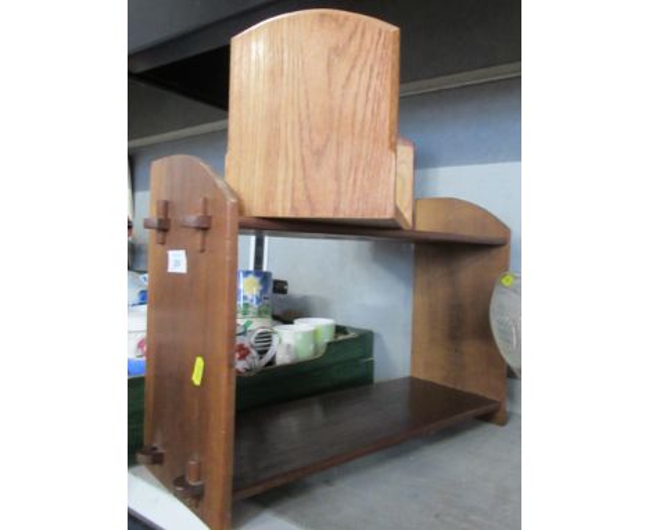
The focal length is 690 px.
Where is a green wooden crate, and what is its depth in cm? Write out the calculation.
Pixel: (282, 379)
Endpoints: (129, 421), (370, 357)
Apparent size = √((370 - 129)² + (421 - 357)²) = 249 px
True size ≈ 41.0 cm
Distance = focal length · true size / apparent size = 690 · 41.0 / 249 = 113.6 cm
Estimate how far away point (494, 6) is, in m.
1.101
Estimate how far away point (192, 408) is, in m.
0.811
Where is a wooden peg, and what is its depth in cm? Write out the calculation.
Pixel: (198, 222)
Endpoints: (198, 251), (201, 197)
Apparent size = √((201 - 198)² + (251 - 197)²) = 54 px
True size ≈ 6.1 cm
Distance = focal length · true size / apparent size = 690 · 6.1 / 54 = 77.9 cm
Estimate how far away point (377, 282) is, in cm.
136.4
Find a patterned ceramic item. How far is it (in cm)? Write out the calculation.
Pixel: (254, 347)
Endpoints: (240, 371), (265, 326)
Apparent size = √((265 - 240)² + (371 - 326)²) = 51 px
True size ≈ 7.8 cm
Distance = focal length · true size / apparent size = 690 · 7.8 / 51 = 105.5 cm
